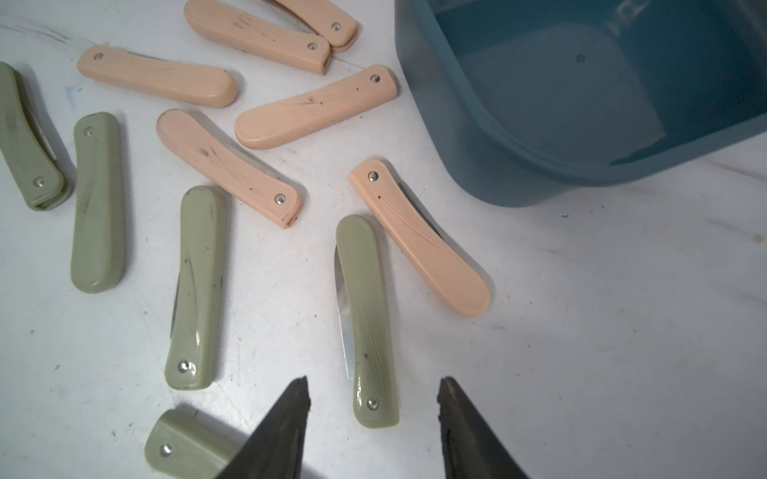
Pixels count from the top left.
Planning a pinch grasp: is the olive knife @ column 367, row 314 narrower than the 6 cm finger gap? Yep.
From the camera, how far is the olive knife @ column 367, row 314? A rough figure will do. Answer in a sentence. I'd estimate 14 cm.
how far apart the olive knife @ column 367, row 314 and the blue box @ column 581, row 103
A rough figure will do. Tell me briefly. approx 18 cm
